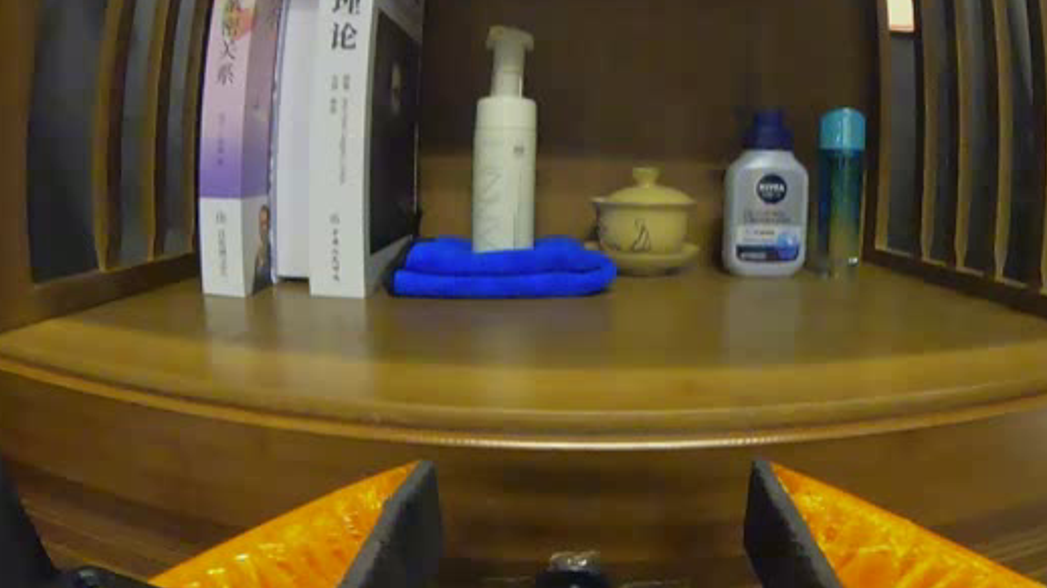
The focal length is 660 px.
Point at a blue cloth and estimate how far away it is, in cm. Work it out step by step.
Position in the image: (550, 269)
Edge pixels: (398, 270), (613, 266)
Size in pixels = √((613 − 398)² + (270 − 266)²) = 215 px
True size ≈ 12.5 cm
Distance = focal length × true size ÷ size in pixels = 660 × 12.5 ÷ 215 = 38.4 cm
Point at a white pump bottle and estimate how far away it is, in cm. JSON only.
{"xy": [506, 112], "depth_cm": 42.4}
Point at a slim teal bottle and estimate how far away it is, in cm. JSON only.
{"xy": [837, 132], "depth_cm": 45.3}
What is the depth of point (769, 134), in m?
0.455
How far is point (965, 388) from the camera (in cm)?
21.7
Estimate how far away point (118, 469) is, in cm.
17.9
